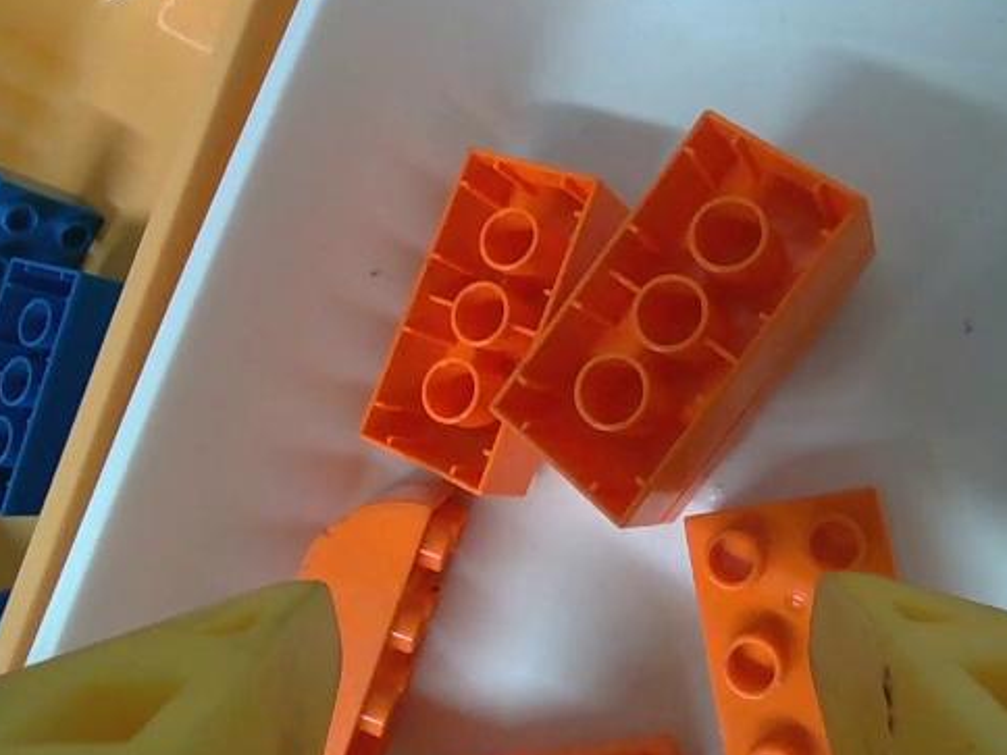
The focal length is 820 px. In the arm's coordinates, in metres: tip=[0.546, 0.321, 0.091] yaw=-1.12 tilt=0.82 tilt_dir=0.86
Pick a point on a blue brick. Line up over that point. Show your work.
Blue brick: pixel (3, 217)
Spot straight below the gripper: (682, 595)
Gap right in the image ≈ -0.181 m
Gap up in the image ≈ 0.097 m
Image right, in the arm's axes = (cos(yaw), sin(yaw)) = (cos(-1.12), sin(-1.12)) = (0.436, -0.900)
Image up, in the arm's axes = (-sin(yaw), cos(yaw)) = (0.900, 0.436)
Move = gap right · image right + gap up · image up = -0.181 · (0.436, -0.900) + 0.097 · (0.900, 0.436) = (0.008, 0.205) m
New position = tip + move = (0.546, 0.321) + (0.008, 0.205) = (0.554, 0.526) m
Length of the move = √(0.008² + 0.205²) = 0.205 m
Lined up before moving (within 0.02 m)? 0.205 ≥ 0.02, so no
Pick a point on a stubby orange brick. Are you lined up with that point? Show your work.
Stubby orange brick: pixel (525, 227)
Spot straight below the gripper: (682, 595)
Gap right in the image ≈ -0.025 m
Gap up in the image ≈ 0.067 m
Image right, in the arm's axes = (cos(yaw), sin(yaw)) = (cos(-1.12), sin(-1.12)) = (0.436, -0.900)
Image up, in the arm's axes = (-sin(yaw), cos(yaw)) = (0.900, 0.436)
Move = gap right · image right + gap up · image up = -0.025 · (0.436, -0.900) + 0.067 · (0.900, 0.436) = (0.049, 0.052) m
New position = tip + move = (0.546, 0.321) + (0.049, 0.052) = (0.595, 0.373) m
Length of the move = √(0.049² + 0.052²) = 0.071 m
Lined up (within 0.02 m)? 0.071 ≥ 0.02, so no
